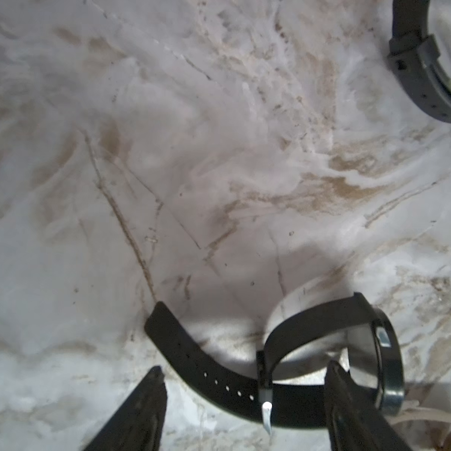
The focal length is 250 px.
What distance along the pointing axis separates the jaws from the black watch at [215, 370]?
0.7 inches

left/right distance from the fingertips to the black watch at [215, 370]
0.5 inches left

